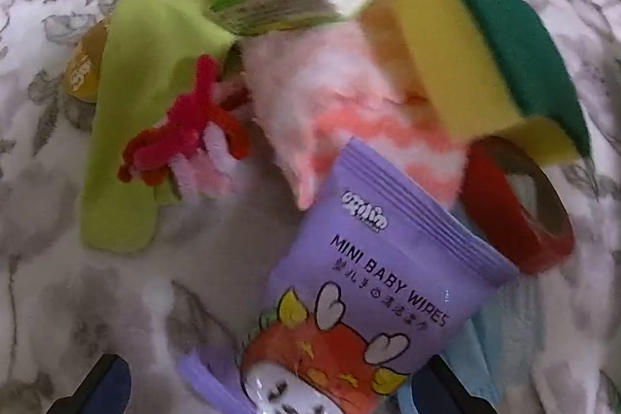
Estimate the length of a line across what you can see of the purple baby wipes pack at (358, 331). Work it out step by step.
Real span ≈ 4.9 cm
Edges: (277, 264), (409, 374)
Span in pixels = √((409 - 277)² + (374 - 264)²) = 172 px
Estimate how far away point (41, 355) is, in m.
0.14
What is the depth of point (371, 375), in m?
0.10
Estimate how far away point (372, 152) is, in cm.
8.8
